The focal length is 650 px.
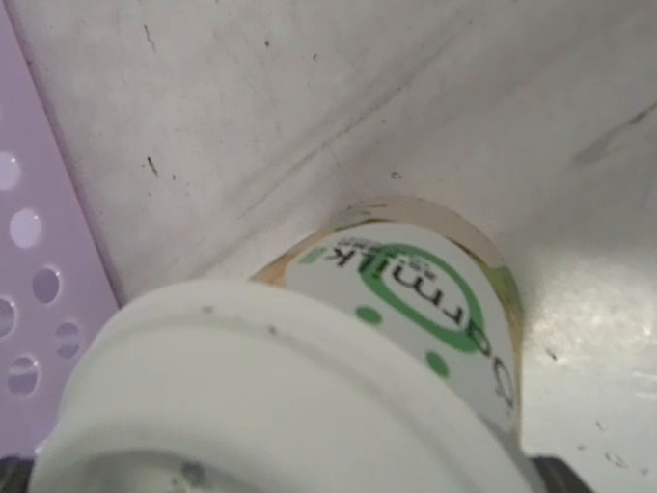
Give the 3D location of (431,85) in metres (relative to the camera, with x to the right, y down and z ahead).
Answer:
(0.020, -0.030, 0.127)

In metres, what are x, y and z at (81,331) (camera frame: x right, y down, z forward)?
(-0.065, 0.020, 0.172)

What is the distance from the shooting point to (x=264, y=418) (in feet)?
0.242

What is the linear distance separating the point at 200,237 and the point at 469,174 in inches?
2.84

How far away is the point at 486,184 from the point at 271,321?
0.223 feet

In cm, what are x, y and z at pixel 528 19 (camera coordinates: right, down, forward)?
(3.6, -3.8, 11.5)

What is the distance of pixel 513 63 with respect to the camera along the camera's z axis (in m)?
0.119

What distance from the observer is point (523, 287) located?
0.137 metres

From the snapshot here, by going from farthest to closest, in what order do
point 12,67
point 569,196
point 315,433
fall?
point 12,67, point 569,196, point 315,433

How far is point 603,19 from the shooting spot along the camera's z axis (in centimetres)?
11.1

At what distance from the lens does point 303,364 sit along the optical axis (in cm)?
7.6

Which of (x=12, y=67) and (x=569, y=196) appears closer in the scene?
(x=569, y=196)

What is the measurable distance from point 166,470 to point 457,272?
57 mm

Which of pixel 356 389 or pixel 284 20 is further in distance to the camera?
pixel 284 20

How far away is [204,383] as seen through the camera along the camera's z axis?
3.00 inches

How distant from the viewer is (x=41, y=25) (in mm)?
161

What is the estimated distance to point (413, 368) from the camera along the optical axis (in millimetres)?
78

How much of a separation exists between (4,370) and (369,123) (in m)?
0.098

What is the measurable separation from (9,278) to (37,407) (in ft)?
0.095

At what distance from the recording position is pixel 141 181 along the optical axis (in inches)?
6.63

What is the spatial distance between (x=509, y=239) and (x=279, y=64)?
0.193 feet

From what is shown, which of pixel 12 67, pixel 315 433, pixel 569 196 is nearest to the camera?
pixel 315 433

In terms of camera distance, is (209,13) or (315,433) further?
(209,13)
